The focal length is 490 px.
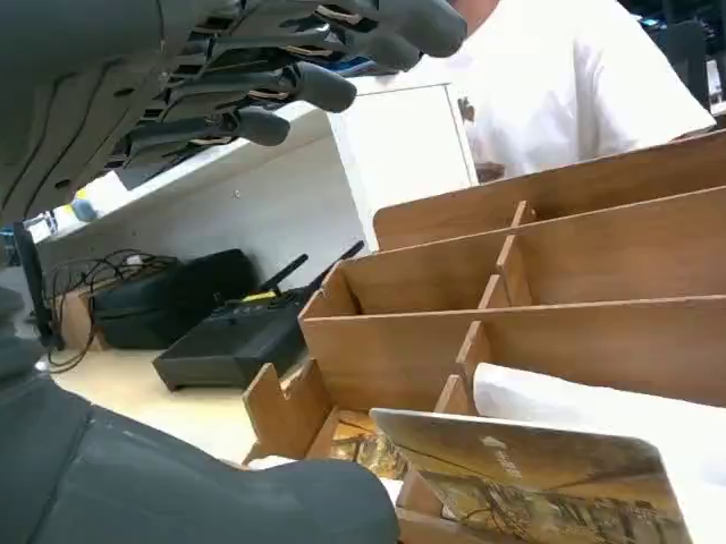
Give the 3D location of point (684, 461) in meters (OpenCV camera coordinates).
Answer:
(0.083, 0.049, 0.128)

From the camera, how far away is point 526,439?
83 mm

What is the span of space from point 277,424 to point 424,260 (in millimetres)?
104

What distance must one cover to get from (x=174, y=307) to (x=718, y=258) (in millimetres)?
638

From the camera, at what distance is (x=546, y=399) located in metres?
0.155

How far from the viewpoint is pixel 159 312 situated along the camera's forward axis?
0.666 meters

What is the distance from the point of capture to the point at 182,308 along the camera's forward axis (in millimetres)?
688

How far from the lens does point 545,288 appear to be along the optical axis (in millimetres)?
216

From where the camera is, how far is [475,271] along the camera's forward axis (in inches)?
8.96

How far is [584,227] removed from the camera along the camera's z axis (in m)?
0.199

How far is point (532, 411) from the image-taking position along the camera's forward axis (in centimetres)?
15.6

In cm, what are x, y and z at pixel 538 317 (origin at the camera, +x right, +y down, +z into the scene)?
(6.0, 1.6, 17.0)

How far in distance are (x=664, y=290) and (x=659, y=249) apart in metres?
0.016

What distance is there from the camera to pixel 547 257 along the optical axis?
8.28 inches

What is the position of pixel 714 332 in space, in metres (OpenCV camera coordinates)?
(0.100, 0.017, 0.142)
